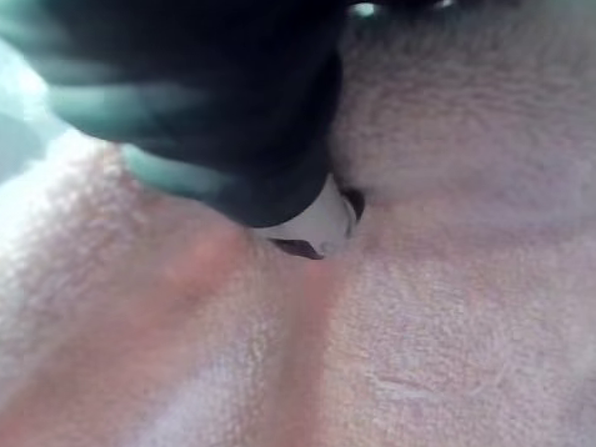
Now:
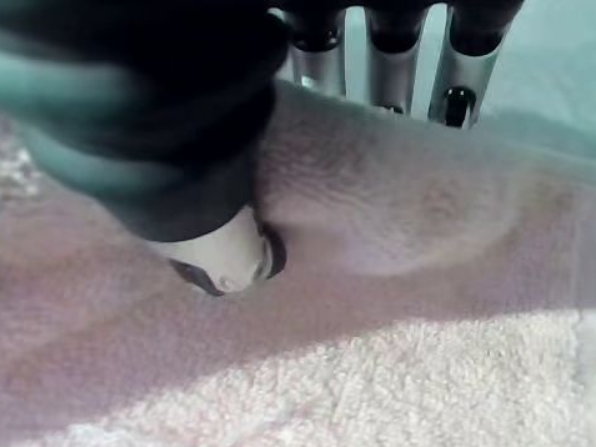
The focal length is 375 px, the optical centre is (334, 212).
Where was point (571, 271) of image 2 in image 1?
out of view
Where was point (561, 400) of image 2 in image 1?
out of view
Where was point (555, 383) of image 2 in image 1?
out of view
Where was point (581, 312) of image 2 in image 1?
out of view
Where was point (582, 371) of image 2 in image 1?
out of view
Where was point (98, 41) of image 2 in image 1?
on the gripper
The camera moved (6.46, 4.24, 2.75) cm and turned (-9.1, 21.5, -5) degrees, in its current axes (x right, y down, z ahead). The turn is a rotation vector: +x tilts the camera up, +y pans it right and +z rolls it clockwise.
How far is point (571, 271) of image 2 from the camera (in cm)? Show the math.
Match in image 1: out of view, so can't triangulate
Estimated depth ≈ 14.1 cm
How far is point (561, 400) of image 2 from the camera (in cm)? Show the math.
Match in image 1: out of view, so can't triangulate
Estimated depth ≈ 13.1 cm
